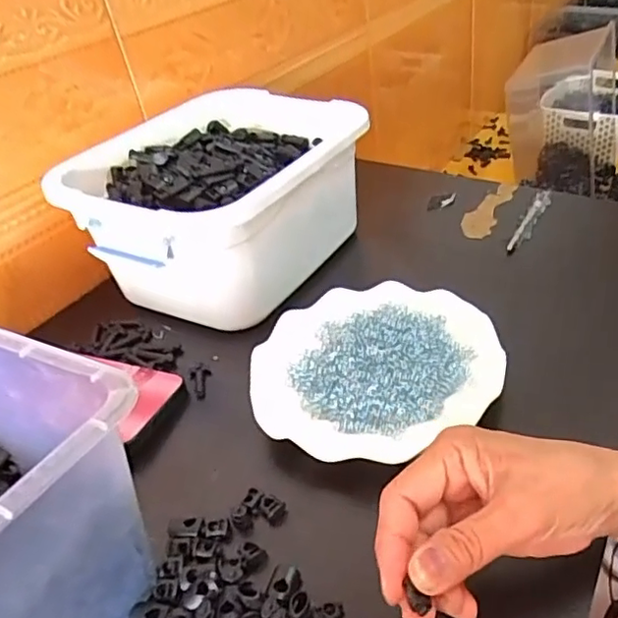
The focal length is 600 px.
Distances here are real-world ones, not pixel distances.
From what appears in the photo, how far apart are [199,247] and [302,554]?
23.6 centimetres

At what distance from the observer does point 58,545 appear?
0.28 m

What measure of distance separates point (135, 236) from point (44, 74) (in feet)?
0.51

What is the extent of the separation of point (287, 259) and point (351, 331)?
98 mm

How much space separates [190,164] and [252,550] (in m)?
0.33

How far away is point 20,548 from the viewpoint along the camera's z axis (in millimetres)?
257

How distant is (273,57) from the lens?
2.508ft

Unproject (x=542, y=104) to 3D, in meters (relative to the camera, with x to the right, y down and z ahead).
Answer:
(0.481, -0.416, 1.181)

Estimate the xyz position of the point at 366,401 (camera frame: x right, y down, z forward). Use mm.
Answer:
(43, 66, 418)

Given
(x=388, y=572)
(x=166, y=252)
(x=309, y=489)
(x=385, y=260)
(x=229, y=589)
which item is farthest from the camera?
(x=385, y=260)

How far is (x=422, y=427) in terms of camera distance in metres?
0.40

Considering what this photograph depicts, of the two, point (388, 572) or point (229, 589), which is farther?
point (229, 589)

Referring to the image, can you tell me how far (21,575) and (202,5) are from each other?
577 mm

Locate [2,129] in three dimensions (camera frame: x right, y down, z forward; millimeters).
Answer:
(-226, -135, 529)

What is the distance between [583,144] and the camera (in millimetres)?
1131

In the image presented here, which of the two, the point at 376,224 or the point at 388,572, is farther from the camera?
the point at 376,224

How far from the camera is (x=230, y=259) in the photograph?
487 mm

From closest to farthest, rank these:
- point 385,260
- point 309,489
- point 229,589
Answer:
1. point 229,589
2. point 309,489
3. point 385,260

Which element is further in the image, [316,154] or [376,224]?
[376,224]

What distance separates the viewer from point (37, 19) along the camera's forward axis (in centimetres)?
52.9

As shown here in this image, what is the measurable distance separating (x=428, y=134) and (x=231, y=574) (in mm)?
1172

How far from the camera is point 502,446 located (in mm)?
272

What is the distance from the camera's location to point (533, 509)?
243 millimetres
